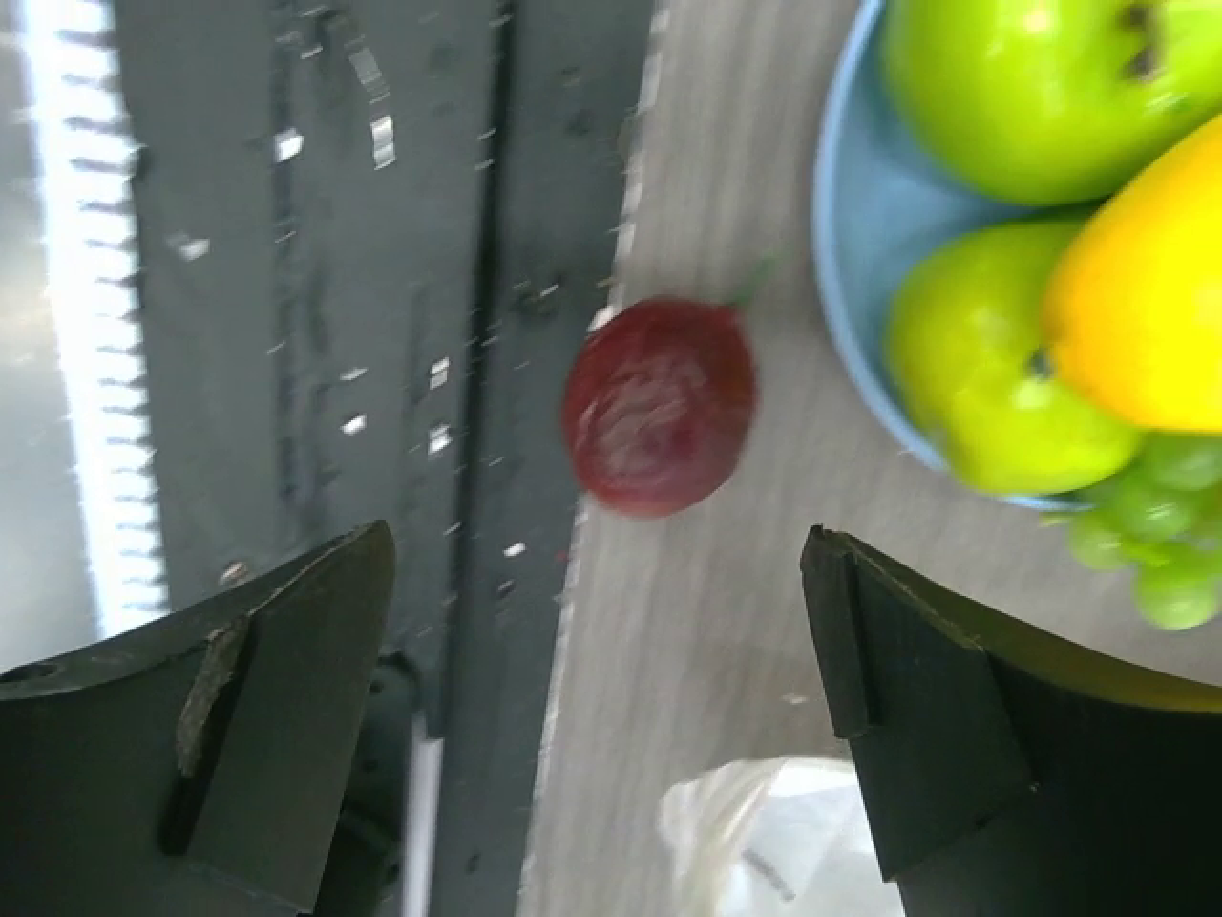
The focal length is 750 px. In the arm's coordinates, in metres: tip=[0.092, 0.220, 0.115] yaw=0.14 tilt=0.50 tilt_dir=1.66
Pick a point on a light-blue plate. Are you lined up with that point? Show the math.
Light-blue plate: pixel (888, 209)
Spot straight below the gripper: (598, 456)
Error right in the picture ≈ 0.084 m
Error up in the picture ≈ 0.061 m
Picture right, in the arm's axes = (cos(yaw), sin(yaw)) = (cos(0.14), sin(0.14)) = (0.990, 0.140)
Picture up, in the arm's axes = (-sin(yaw), cos(yaw)) = (-0.140, 0.990)
Move = error right × picture right + error up × picture up = 0.084 × (0.990, 0.140) + 0.061 × (-0.140, 0.990) = (0.075, 0.072) m
New position = tip + move = (0.092, 0.220) + (0.075, 0.072) = (0.167, 0.292) m
Distance to move = √(0.075² + 0.072²) = 0.104 m
Lined up (within 0.02 m)? 0.104 ≥ 0.02, so no
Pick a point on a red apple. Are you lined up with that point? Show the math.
Red apple: pixel (659, 392)
Spot straight below the gripper: (598, 456)
Error right in the picture ≈ 0.016 m
Error up in the picture ≈ 0.017 m
Picture right, in the arm's axes = (cos(yaw), sin(yaw)) = (cos(0.14), sin(0.14)) = (0.990, 0.140)
Picture up, in the arm's axes = (-sin(yaw), cos(yaw)) = (-0.140, 0.990)
Move = error right × picture right + error up × picture up = 0.016 × (0.990, 0.140) + 0.017 × (-0.140, 0.990) = (0.013, 0.019) m
New position = tip + move = (0.092, 0.220) + (0.013, 0.019) = (0.105, 0.239) m
Distance to move = √(0.013² + 0.019²) = 0.023 m
Lined up (within 0.02 m)? 0.023 ≥ 0.02, so no
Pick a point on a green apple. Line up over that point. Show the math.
Green apple: pixel (1012, 430)
Spot straight below the gripper: (598, 456)
Error right in the picture ≈ 0.099 m
Error up in the picture ≈ 0.013 m
Picture right, in the arm's axes = (cos(yaw), sin(yaw)) = (cos(0.14), sin(0.14)) = (0.990, 0.140)
Picture up, in the arm's axes = (-sin(yaw), cos(yaw)) = (-0.140, 0.990)
Move = error right × picture right + error up × picture up = 0.099 × (0.990, 0.140) + 0.013 × (-0.140, 0.990) = (0.096, 0.027) m
New position = tip + move = (0.092, 0.220) + (0.096, 0.027) = (0.188, 0.247) m
Distance to move = √(0.096² + 0.027²) = 0.100 m
Lined up before the move (within 0.02 m)? 0.100 ≥ 0.02, so no
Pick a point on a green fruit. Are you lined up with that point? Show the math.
Green fruit: pixel (1177, 459)
Spot straight below the gripper: (598, 456)
Error right in the picture ≈ 0.135 m
Error up in the picture ≈ 0.009 m
Picture right, in the arm's axes = (cos(yaw), sin(yaw)) = (cos(0.14), sin(0.14)) = (0.990, 0.140)
Picture up, in the arm's axes = (-sin(yaw), cos(yaw)) = (-0.140, 0.990)
Move = error right × picture right + error up × picture up = 0.135 × (0.990, 0.140) + 0.009 × (-0.140, 0.990) = (0.132, 0.028) m
New position = tip + move = (0.092, 0.220) + (0.132, 0.028) = (0.224, 0.248) m
Distance to move = √(0.132² + 0.028²) = 0.135 m
Lined up (within 0.02 m)? 0.135 ≥ 0.02, so no
